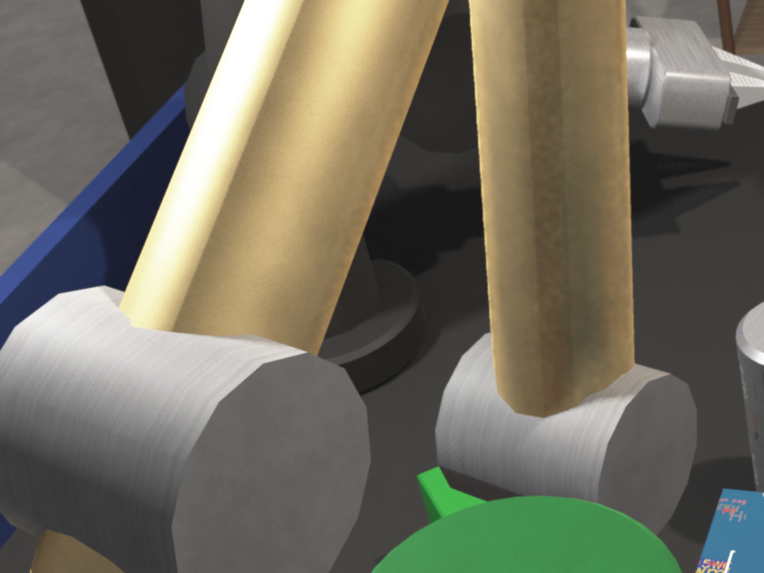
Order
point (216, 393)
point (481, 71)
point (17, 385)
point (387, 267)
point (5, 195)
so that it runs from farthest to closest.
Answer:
point (5, 195), point (387, 267), point (481, 71), point (17, 385), point (216, 393)

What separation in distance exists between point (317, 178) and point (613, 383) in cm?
27.4

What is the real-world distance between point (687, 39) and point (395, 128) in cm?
65.4

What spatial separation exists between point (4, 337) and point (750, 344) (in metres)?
0.48

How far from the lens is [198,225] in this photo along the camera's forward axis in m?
0.53

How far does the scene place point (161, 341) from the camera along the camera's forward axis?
1.672 feet

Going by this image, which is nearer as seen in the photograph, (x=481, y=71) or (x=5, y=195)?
(x=481, y=71)

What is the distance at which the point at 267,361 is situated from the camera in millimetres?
491

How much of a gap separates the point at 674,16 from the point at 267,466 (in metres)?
2.58

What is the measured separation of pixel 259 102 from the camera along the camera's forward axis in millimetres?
537

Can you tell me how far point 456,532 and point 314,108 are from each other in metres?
0.19

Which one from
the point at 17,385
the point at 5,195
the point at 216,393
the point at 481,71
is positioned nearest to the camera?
the point at 216,393

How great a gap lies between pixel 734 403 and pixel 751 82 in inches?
9.41

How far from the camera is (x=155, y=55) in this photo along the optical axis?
2417 mm

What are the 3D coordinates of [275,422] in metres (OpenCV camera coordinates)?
(-0.031, 0.040, 0.499)

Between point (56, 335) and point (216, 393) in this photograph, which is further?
point (56, 335)

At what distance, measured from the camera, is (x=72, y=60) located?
338.5cm

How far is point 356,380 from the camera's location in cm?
113.9

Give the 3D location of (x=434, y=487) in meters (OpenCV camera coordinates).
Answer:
(0.030, 0.114, 0.960)

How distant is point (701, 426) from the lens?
1.04 metres

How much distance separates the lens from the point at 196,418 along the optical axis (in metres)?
0.48

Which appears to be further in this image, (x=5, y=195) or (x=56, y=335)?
(x=5, y=195)

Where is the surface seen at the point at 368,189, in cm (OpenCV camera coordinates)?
(-0.4, -3.2, 55.2)
